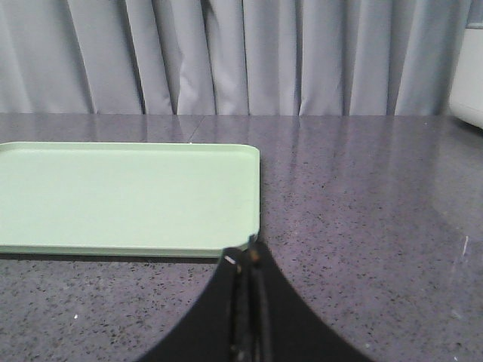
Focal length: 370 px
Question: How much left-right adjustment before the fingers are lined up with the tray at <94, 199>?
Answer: Left: 15.4 centimetres

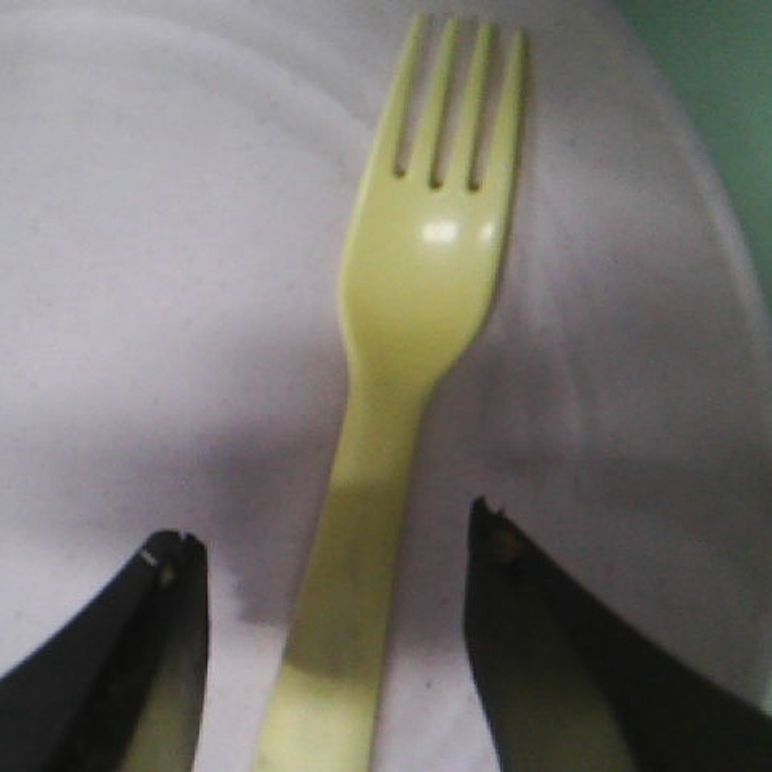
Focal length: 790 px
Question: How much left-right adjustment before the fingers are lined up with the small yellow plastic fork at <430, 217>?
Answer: Right: 1.5 centimetres

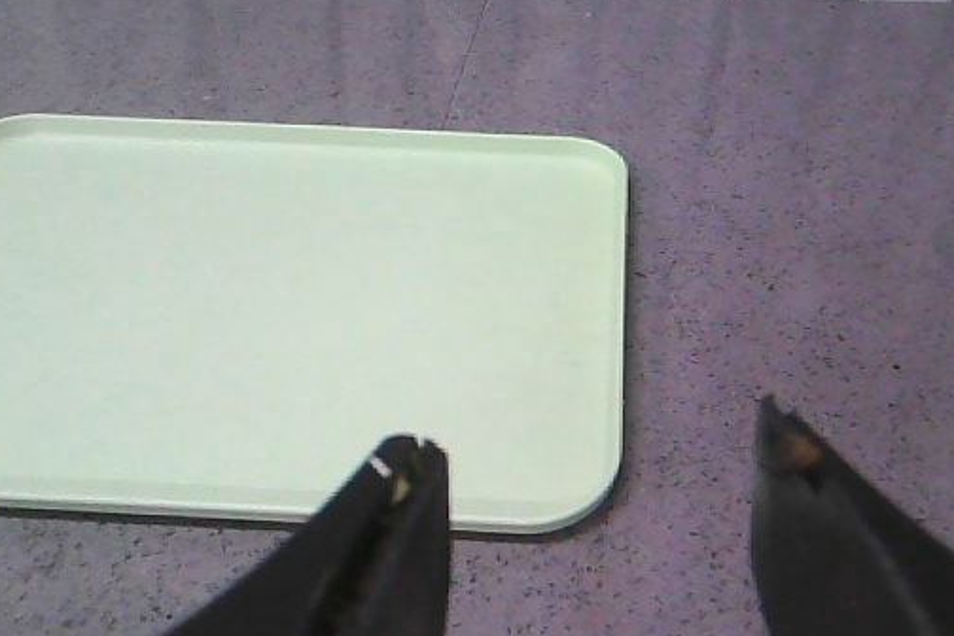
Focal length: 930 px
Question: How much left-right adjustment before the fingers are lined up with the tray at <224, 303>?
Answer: Left: 16.8 centimetres

